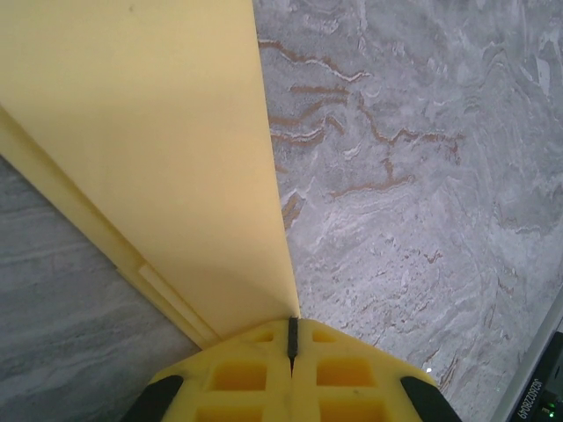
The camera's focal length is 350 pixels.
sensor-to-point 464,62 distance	15.0 cm
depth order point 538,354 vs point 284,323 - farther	Point 538,354
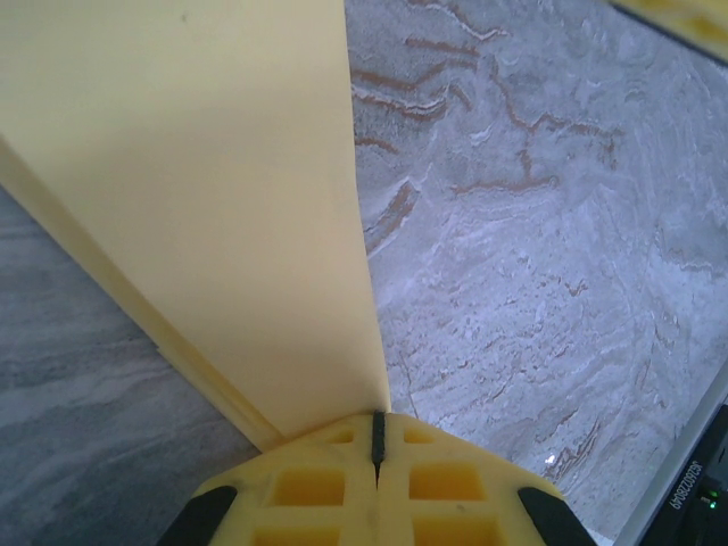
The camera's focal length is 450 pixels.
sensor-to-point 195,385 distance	6.9 cm
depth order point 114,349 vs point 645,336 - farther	Point 645,336
